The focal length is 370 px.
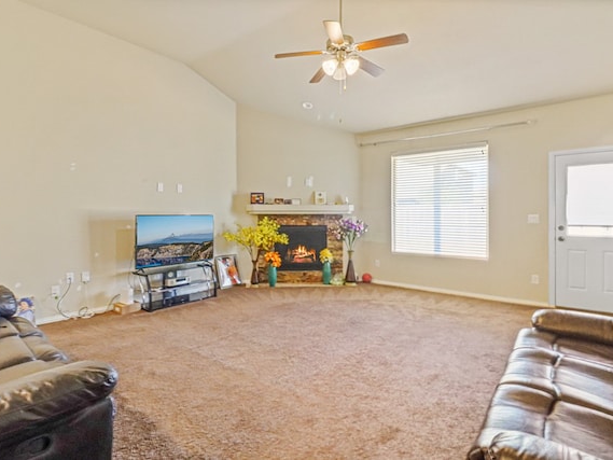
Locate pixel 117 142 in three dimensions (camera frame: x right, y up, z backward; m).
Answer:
(-2.39, 1.10, -4.55)

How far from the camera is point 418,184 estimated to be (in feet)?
19.7

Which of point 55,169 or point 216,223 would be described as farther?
point 216,223

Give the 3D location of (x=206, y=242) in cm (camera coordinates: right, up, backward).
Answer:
(-146, -19, -526)

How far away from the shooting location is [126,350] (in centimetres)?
325

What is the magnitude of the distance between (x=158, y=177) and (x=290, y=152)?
230 cm

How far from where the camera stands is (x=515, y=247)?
5154 mm

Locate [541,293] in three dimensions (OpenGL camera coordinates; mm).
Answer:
(3116, -846, -4983)

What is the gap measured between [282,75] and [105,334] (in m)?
3.78

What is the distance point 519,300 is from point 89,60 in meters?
6.31

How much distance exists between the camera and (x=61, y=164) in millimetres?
4066

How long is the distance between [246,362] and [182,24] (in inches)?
147

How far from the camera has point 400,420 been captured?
86.5 inches

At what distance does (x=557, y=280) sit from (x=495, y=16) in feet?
11.0

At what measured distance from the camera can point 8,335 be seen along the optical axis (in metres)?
2.18

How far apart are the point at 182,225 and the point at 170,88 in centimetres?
196

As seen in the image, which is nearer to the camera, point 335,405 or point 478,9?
point 335,405

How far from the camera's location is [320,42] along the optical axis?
162 inches

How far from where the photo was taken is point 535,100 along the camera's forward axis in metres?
4.70

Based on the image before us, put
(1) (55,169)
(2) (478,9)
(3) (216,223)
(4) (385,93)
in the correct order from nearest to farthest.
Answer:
(2) (478,9) < (1) (55,169) < (4) (385,93) < (3) (216,223)

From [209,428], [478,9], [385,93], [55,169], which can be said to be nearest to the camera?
[209,428]

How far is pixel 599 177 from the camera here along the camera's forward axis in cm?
456

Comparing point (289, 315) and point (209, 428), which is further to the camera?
point (289, 315)
